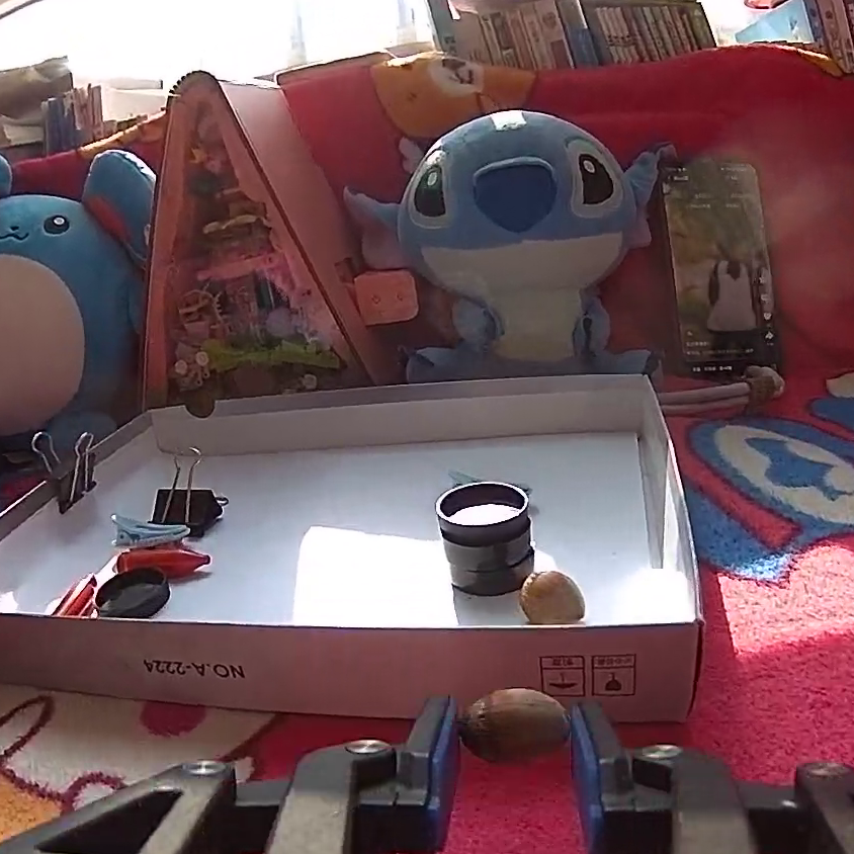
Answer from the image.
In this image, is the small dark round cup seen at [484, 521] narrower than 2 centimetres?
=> no
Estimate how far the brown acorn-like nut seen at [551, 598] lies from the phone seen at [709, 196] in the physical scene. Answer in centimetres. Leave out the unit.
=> 37.4
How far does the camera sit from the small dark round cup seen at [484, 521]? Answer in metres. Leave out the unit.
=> 0.268
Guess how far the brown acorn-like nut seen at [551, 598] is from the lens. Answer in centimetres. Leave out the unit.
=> 24.8
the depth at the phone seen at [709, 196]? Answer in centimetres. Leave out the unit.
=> 48.4
